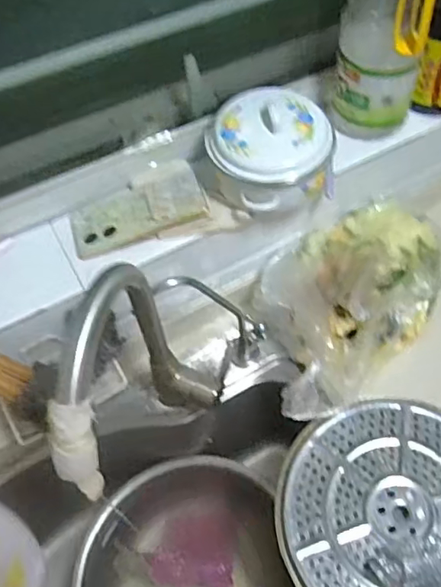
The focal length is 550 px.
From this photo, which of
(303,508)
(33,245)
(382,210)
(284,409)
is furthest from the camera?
(382,210)

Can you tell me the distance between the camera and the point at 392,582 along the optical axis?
0.576 metres

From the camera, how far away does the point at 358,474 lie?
0.667m

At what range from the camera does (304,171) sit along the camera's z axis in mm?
687

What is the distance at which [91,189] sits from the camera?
29.00 inches

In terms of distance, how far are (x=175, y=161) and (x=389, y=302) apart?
14.03 inches

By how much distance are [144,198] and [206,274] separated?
0.250m

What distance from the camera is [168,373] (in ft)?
2.211

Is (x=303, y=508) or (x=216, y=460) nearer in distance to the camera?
(x=303, y=508)

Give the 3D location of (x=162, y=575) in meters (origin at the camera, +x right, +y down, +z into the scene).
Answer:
(-0.078, 0.394, 0.776)

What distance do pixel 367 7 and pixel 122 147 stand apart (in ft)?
1.176

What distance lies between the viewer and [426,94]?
0.782 metres

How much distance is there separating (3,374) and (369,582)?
46.7 centimetres

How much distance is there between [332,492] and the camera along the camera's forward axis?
2.155 feet

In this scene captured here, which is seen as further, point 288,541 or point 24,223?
point 24,223

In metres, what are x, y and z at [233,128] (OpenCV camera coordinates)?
(0.017, -0.206, 0.679)

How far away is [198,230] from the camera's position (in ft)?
2.258

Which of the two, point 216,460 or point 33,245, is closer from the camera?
point 33,245

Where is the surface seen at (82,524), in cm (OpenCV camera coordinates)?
(-20.8, 35.3, 85.7)

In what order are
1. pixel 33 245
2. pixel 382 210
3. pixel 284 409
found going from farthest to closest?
pixel 382 210, pixel 33 245, pixel 284 409

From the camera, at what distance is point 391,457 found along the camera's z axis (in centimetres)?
67.4

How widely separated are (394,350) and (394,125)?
326mm

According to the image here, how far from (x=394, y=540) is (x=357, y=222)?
435 mm
